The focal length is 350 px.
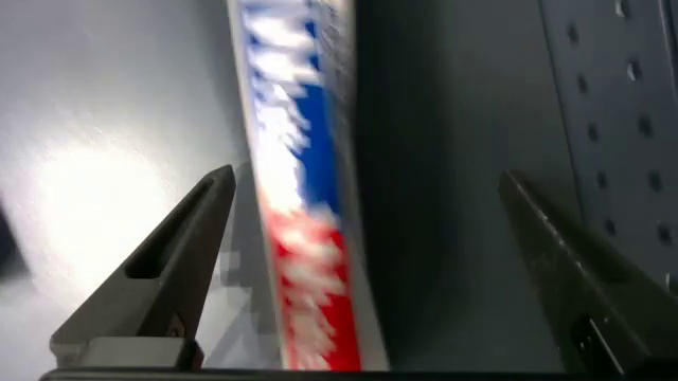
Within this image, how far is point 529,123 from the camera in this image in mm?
184

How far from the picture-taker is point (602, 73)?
165 millimetres

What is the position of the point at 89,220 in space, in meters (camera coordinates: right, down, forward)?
(-0.095, 0.011, 0.132)

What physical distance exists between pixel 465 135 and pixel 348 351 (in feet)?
0.395

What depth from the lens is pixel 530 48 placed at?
183 mm

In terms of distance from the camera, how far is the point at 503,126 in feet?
0.592

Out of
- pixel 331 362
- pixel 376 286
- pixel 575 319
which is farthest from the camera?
pixel 376 286

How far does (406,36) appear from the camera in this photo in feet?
0.544

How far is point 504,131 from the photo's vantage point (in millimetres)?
180

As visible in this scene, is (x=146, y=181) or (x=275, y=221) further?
(x=146, y=181)

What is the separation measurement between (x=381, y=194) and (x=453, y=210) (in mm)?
39

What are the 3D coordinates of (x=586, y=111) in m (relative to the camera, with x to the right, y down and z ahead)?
(0.126, -0.041, 0.176)

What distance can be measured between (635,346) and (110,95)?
0.171 m

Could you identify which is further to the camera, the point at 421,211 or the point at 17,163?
the point at 421,211

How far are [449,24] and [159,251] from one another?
0.164 metres

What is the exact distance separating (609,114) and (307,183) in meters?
0.159

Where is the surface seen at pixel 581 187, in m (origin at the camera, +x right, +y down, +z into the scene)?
(0.132, -0.003, 0.189)

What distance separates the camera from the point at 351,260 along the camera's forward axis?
0.340ft

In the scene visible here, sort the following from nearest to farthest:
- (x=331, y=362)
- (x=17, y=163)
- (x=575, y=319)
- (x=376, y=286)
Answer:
(x=575, y=319) → (x=331, y=362) → (x=17, y=163) → (x=376, y=286)

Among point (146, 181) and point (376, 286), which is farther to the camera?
point (376, 286)

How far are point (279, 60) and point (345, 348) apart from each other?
8.6 centimetres

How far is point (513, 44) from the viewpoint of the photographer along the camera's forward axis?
0.181 metres

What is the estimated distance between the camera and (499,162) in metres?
0.179
